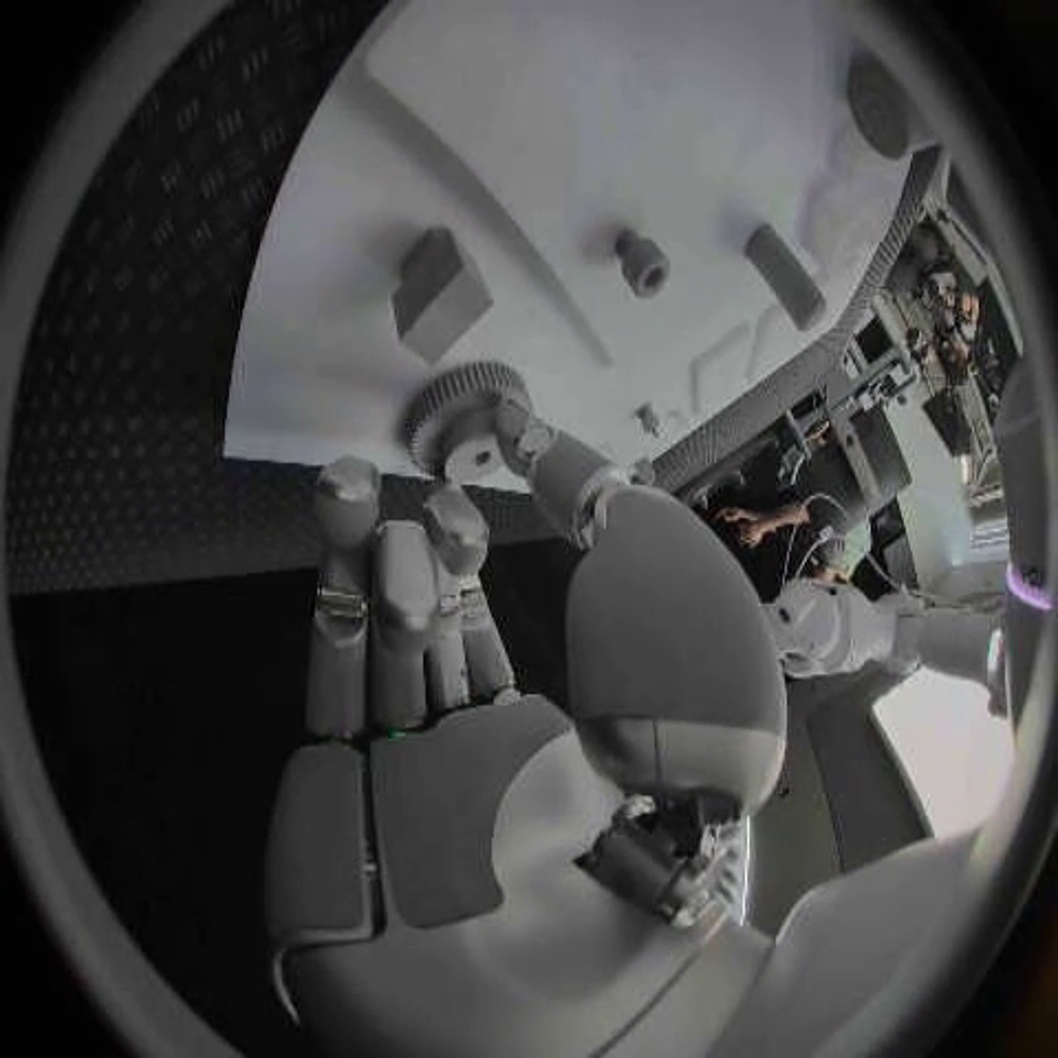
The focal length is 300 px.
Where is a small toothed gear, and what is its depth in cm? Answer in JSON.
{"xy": [461, 395], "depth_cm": 11.1}
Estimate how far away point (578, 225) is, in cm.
6.6
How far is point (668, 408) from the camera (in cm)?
23.5
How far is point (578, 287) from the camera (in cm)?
8.4
